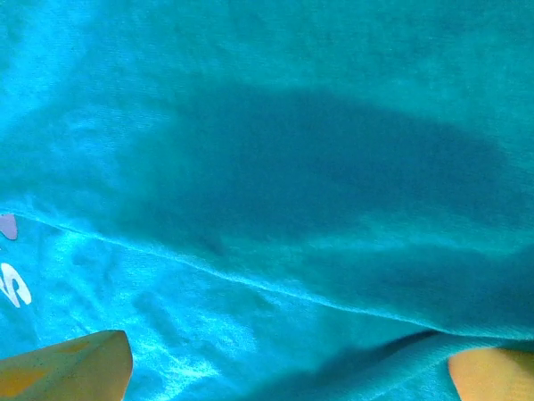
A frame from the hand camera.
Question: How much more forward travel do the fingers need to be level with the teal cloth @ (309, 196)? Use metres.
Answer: 0.019 metres

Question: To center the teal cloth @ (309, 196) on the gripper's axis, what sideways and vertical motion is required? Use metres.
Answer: 0.005 metres to the right, then 0.036 metres up

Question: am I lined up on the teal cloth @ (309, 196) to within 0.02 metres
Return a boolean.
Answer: false

